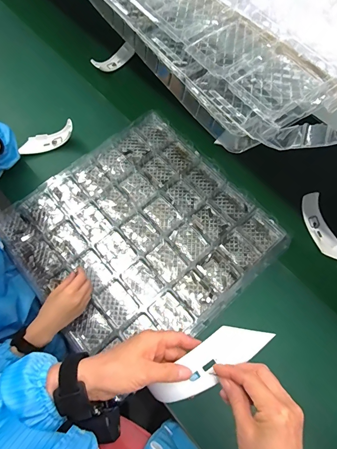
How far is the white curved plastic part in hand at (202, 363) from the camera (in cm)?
38.9
